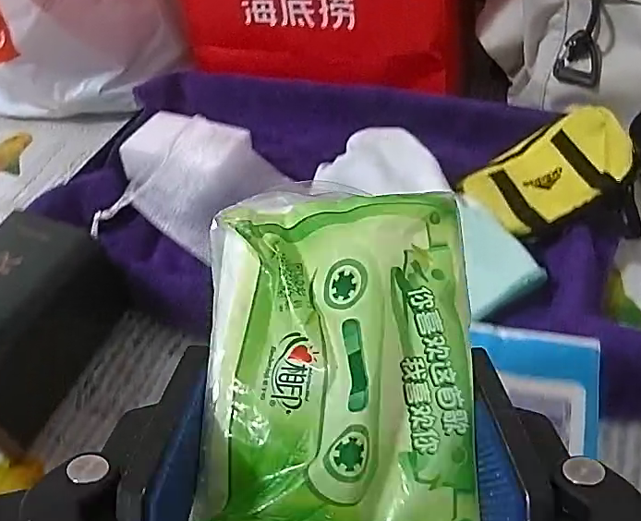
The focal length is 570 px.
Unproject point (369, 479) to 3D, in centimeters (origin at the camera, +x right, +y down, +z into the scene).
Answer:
(0.8, 3.9, 9.5)

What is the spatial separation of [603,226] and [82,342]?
0.291 metres

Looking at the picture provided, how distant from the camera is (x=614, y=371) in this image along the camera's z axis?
23.6 cm

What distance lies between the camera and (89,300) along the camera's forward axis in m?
0.290

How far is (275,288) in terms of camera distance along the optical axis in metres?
0.106

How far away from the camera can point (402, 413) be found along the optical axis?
0.099 meters

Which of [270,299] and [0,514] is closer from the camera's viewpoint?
[0,514]

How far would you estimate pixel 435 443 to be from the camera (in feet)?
0.321

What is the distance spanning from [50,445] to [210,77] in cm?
31.3

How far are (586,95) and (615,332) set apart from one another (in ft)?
0.598

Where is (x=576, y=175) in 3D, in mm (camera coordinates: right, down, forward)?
(150, -48, 306)

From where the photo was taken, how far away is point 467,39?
16.36 inches

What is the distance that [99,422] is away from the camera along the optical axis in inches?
10.89

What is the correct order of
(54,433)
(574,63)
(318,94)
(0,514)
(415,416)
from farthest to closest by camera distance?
1. (318,94)
2. (574,63)
3. (54,433)
4. (415,416)
5. (0,514)

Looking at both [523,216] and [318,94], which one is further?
[318,94]

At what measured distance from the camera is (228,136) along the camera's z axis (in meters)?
0.369

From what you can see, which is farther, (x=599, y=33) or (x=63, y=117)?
(x=63, y=117)

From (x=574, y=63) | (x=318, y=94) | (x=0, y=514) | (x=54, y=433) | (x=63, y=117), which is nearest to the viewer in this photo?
(x=0, y=514)

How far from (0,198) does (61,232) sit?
0.194 m

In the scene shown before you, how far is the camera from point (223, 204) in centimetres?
34.2

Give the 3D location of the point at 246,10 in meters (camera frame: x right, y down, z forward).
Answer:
(-0.060, -0.196, 0.415)

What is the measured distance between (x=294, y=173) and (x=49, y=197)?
172 millimetres

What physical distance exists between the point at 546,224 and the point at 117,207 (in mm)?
257
